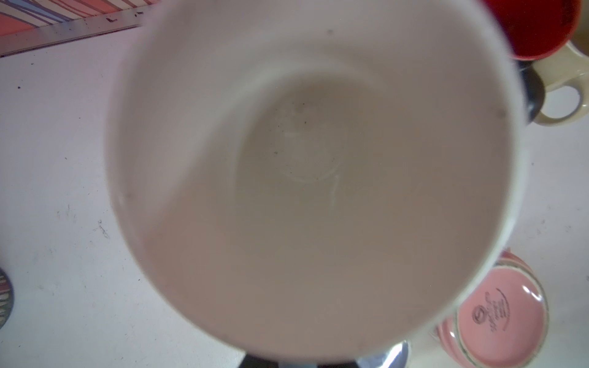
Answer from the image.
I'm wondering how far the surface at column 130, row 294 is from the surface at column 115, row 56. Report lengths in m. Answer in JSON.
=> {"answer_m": 0.261}
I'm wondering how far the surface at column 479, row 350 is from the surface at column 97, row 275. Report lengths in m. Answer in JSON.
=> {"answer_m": 0.371}
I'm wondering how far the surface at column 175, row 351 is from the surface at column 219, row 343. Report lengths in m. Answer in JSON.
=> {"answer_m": 0.051}
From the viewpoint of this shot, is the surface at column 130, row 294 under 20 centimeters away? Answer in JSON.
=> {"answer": false}
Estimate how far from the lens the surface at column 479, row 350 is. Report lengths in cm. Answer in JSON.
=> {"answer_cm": 14.6}
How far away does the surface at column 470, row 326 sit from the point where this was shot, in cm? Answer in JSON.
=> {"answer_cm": 14.7}
